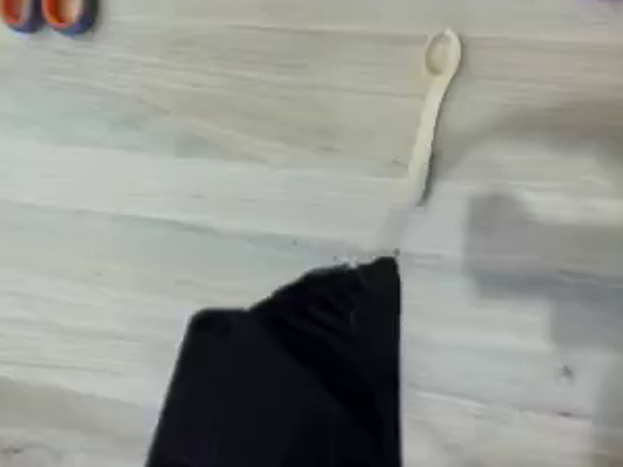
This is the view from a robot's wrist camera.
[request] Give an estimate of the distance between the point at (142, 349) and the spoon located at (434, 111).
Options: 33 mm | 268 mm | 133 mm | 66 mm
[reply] 268 mm
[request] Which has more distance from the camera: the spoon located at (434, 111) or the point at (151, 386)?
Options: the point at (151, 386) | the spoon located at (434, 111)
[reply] the point at (151, 386)
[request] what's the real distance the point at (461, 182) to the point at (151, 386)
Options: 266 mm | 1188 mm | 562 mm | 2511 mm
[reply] 266 mm
